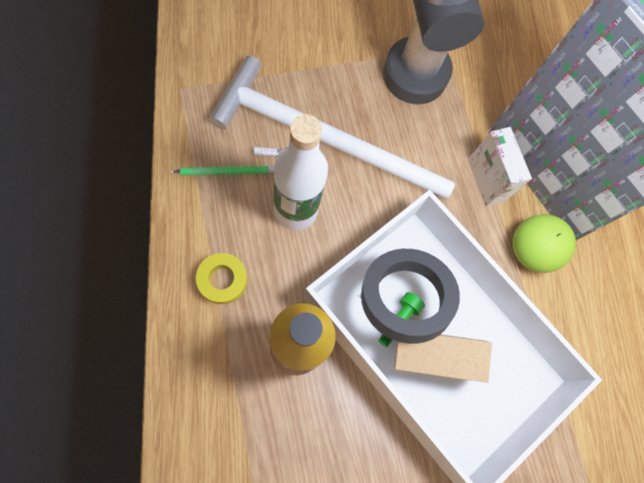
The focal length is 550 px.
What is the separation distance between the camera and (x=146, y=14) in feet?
4.99

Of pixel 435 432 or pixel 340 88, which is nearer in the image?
pixel 435 432

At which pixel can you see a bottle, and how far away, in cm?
[301,339], 49.6 cm

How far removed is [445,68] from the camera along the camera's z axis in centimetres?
78.3

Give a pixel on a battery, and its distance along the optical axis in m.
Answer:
(266,151), 0.750 m

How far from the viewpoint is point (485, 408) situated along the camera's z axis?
2.253 ft

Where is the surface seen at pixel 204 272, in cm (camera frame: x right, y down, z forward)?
(-14.7, 3.9, 68.7)

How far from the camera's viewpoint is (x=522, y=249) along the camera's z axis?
2.311ft

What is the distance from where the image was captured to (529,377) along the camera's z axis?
27.66 inches

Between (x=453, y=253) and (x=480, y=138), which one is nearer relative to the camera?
(x=453, y=253)

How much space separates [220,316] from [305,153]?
263 mm

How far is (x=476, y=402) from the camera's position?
0.69 m

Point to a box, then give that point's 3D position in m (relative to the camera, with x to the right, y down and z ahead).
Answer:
[447, 357], at (0.143, 0.133, 0.624)

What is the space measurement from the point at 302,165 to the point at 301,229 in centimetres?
17.8

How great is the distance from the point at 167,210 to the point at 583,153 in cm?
52.6

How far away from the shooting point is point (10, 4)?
696 mm

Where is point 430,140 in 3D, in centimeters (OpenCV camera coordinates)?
(15.6, -14.6, 78.8)

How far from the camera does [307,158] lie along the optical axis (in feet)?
1.80

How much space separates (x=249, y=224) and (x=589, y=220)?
0.44 metres

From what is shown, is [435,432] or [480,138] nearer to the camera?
[435,432]
